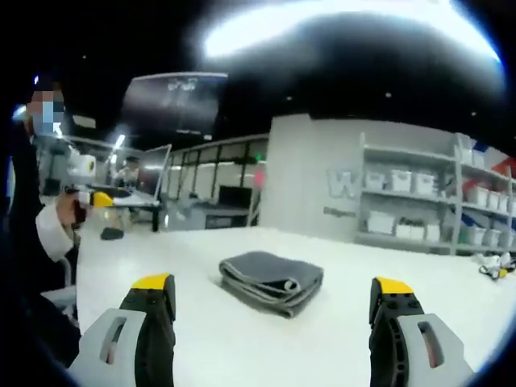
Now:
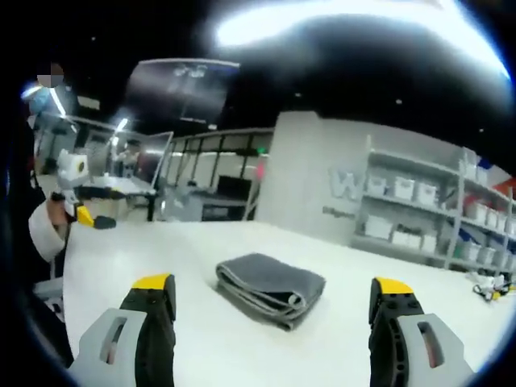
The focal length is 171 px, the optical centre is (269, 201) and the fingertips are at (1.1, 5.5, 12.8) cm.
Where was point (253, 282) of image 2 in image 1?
[254, 274]
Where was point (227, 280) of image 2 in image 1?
[230, 275]
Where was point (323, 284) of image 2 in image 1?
[322, 274]
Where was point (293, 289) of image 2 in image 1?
[289, 277]
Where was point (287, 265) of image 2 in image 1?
[284, 258]
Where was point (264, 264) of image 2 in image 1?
[263, 258]
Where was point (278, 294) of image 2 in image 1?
[277, 283]
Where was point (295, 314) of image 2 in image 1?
[294, 302]
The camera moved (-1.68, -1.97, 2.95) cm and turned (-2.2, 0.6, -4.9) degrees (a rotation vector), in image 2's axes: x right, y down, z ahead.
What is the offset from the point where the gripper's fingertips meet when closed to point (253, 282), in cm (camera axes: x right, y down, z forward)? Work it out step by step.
Same point in image 1: (254, 274)
Lens distortion: too large to triangulate
Depth by eye ≈ 29.3 cm
Right of the camera ≈ -2.9 cm
Down from the camera ≈ 15.2 cm
From the fingertips = (right, down, depth) - fingertips = (-2.9, 15.2, 29.3) - (1.1, 5.5, 12.8) = (-4.0, 9.7, 16.5) cm
Between the fingers? no
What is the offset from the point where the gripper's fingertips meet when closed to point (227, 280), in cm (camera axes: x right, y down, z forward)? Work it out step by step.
Same point in image 1: (230, 275)
Lens distortion: too large to triangulate
Depth by eye ≈ 30.2 cm
Right of the camera ≈ -8.2 cm
Down from the camera ≈ 15.4 cm
From the fingertips = (right, down, depth) - fingertips = (-8.2, 15.4, 30.2) - (1.1, 5.5, 12.8) = (-9.3, 9.9, 17.4) cm
Between the fingers? no
